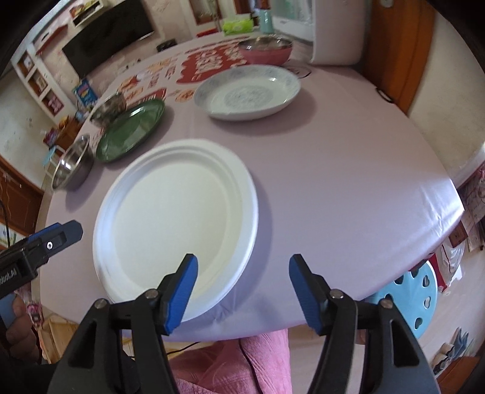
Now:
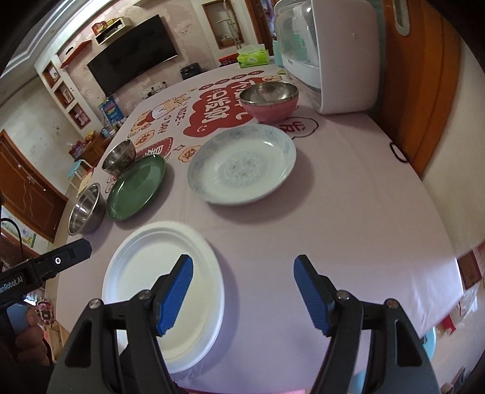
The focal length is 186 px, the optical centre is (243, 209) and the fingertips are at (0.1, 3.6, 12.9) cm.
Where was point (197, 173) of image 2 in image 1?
[202, 102]
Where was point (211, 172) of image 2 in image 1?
[216, 101]
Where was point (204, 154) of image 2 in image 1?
[207, 89]
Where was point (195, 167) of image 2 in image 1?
[199, 98]
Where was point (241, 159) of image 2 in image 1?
[245, 91]
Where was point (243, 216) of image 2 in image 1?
[253, 130]
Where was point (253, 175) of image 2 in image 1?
[260, 100]
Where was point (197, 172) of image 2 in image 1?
[202, 101]
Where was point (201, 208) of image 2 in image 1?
[208, 129]
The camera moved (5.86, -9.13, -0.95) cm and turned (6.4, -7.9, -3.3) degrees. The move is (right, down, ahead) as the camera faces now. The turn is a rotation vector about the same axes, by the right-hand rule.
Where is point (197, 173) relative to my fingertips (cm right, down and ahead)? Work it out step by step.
Match in image 1: (202, 102)
Lens distortion: too large to triangulate
Depth by eye ≈ 31.0 cm
Right of the camera ≈ -7.9 cm
Down from the camera ≈ -6.2 cm
From the fingertips = (right, down, depth) − fingertips = (-7.9, -6.2, 31.0) − (0.1, 3.6, 12.9) = (-8.0, -9.8, 18.1) cm
Between the fingers? no
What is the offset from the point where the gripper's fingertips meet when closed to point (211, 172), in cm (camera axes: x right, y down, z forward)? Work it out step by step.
Match in image 1: (216, 101)
Lens distortion: too large to triangulate
Depth by eye ≈ 31.5 cm
Right of the camera ≈ -5.5 cm
Down from the camera ≈ -6.4 cm
From the fingertips = (right, down, depth) − fingertips = (-5.5, -6.4, 31.5) − (0.1, 3.6, 12.9) = (-5.6, -10.0, 18.6) cm
Between the fingers? no
